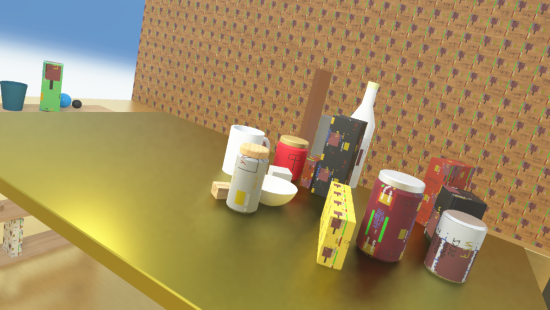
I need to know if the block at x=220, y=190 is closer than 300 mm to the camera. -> Nope.
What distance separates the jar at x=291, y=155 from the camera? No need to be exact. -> Roughly 942 mm.
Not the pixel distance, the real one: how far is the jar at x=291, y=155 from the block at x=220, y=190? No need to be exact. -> Roughly 275 mm.
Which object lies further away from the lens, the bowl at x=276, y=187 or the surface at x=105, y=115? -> The surface at x=105, y=115.
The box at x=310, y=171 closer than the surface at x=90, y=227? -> Nope.
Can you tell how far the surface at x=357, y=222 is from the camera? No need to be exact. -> Roughly 795 mm.
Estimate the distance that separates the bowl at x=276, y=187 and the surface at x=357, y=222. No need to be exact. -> Roughly 195 mm.
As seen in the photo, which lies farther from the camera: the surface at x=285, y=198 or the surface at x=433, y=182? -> The surface at x=433, y=182.
